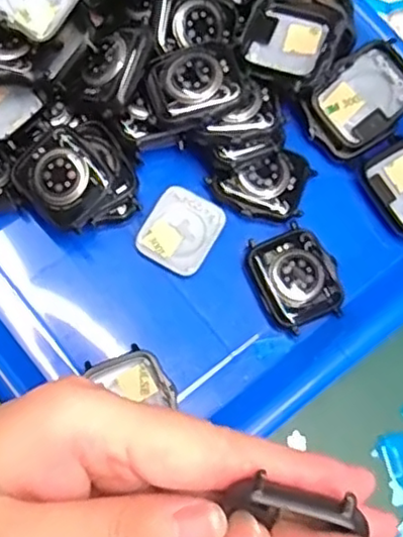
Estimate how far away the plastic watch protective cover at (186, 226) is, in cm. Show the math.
Edges: (200, 197), (159, 266)
Real span ≈ 3.9 cm
Span in pixels = √((200 - 159)² + (266 - 197)²) = 80 px
Focal length ≈ 650 px
Distance from the camera = focal length · real span / span in pixels = 650 · 3.9 / 80 = 31.7 cm
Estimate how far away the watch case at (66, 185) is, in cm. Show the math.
Edges: (33, 210), (106, 138)
Real span ≈ 4.7 cm
Span in pixels = √((106 - 33)² + (210 - 138)²) = 103 px
Distance from the camera = focal length · real span / span in pixels = 650 · 4.7 / 103 = 29.7 cm
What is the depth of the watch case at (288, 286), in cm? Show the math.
Edges: (275, 236), (316, 321)
Real span ≈ 4.4 cm
Span in pixels = √((316 - 275)² + (321 - 236)²) = 94 px
Distance from the camera = focal length · real span / span in pixels = 650 · 4.4 / 94 = 30.4 cm
